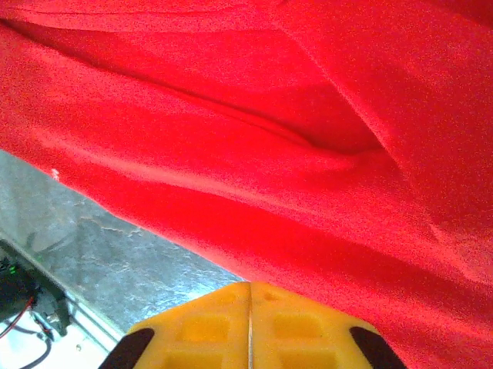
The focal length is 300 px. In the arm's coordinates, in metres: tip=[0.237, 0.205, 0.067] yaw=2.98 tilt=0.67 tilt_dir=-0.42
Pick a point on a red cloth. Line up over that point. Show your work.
Red cloth: pixel (302, 141)
Going straight down, the gripper lands at: (315, 239)
Gap right in the image ≈ -0.007 m
Gap up in the image ≈ 0.041 m
Image right, in the arm's axes = (cos(yaw), sin(yaw)) = (cos(2.98), sin(2.98)) = (-0.987, 0.161)
Image up, in the arm's axes = (-sin(yaw), cos(yaw)) = (-0.161, -0.987)
Move = gap right · image right + gap up · image up = -0.007 · (-0.987, 0.161) + 0.041 · (-0.161, -0.987) = (0.000, -0.042) m
Target = tip + move = (0.237, 0.205) + (0.000, -0.042) = (0.237, 0.163) m
Distance to move = √(0.000² + (-0.042)²) = 0.042 m
Lined up before moving (within 0.02 m)? 0.042 ≥ 0.02, so no
